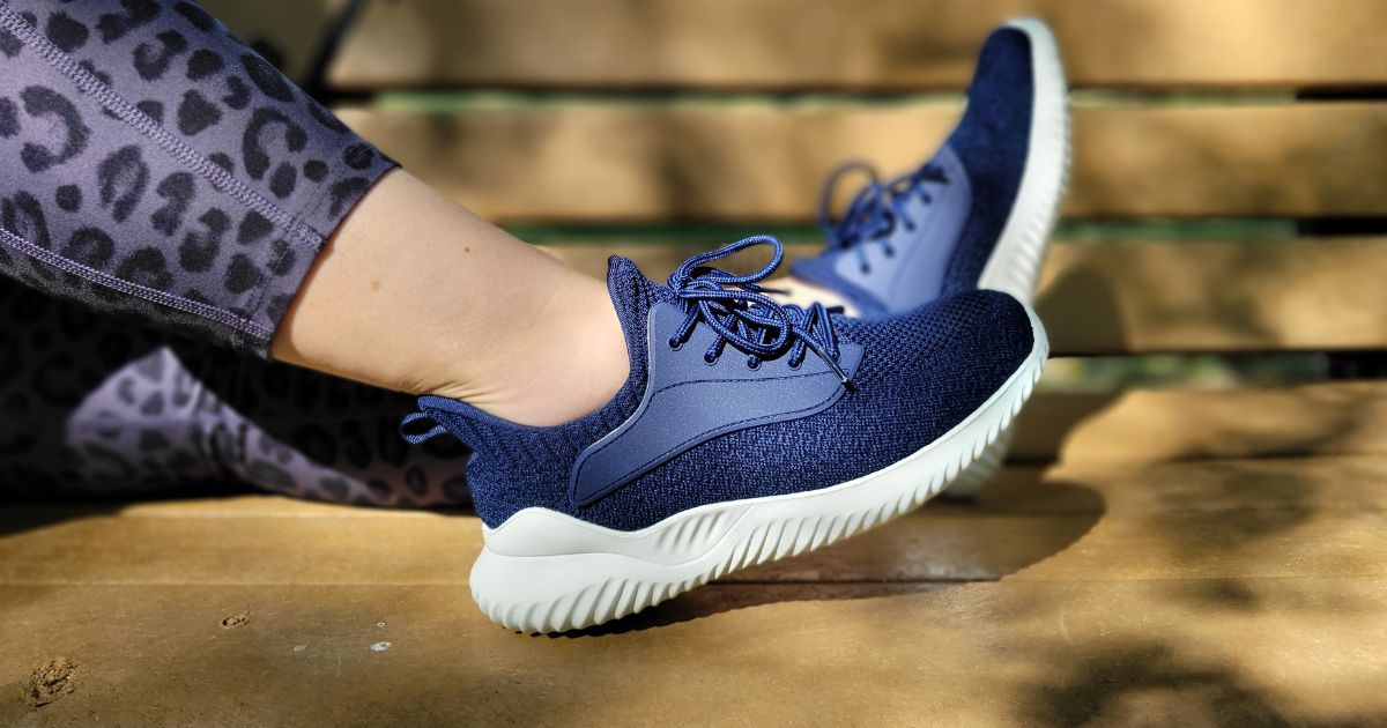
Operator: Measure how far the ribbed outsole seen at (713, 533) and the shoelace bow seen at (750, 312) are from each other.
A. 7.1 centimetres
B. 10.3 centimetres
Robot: B.
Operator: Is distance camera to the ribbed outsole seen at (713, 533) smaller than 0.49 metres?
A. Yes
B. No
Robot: B.
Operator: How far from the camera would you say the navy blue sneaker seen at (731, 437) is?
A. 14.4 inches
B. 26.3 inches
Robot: B.
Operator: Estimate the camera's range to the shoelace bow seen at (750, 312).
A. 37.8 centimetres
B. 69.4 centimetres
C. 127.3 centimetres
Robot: B.
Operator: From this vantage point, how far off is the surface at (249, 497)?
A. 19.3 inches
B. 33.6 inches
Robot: B.
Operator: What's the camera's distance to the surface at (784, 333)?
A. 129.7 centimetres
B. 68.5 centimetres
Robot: B.
